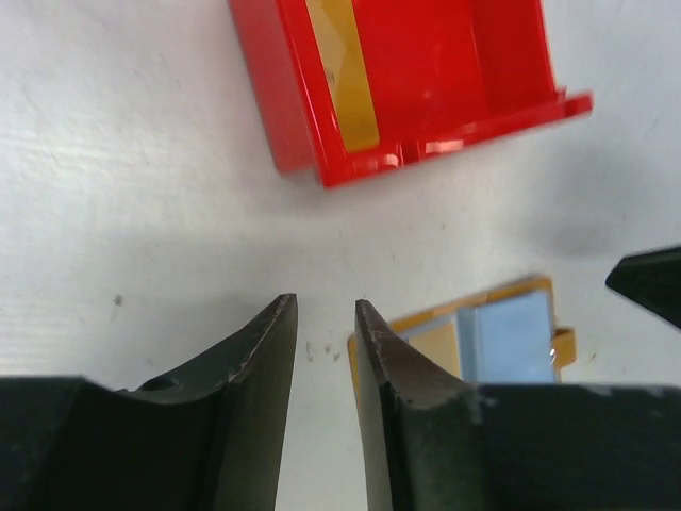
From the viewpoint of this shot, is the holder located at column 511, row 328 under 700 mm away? Yep
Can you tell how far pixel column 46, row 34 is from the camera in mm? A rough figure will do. 166 mm
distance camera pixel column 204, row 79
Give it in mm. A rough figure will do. 192 mm
